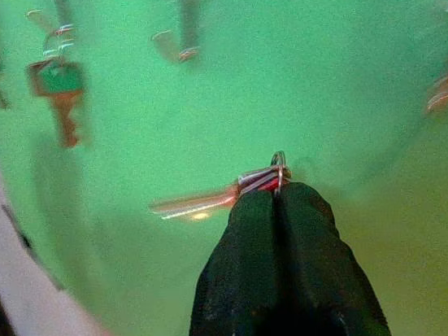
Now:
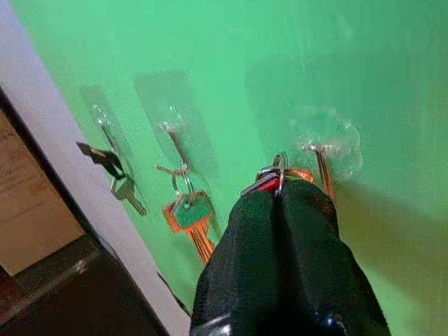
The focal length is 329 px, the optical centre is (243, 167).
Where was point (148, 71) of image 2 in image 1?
out of view
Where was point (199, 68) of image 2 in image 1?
out of view
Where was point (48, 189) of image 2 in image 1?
out of view
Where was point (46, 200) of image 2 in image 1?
out of view
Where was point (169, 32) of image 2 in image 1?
out of view
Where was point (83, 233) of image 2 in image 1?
out of view
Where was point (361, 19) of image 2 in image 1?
out of view
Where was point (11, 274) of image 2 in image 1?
out of view
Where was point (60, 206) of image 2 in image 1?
out of view
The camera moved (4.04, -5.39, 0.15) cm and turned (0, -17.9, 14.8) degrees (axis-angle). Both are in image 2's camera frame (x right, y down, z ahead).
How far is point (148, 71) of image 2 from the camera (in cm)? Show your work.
Match in image 1: out of view, so can't triangulate
Depth ≈ 15.3 cm
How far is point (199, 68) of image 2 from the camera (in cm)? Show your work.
Match in image 1: out of view, so can't triangulate
Depth ≈ 12.3 cm
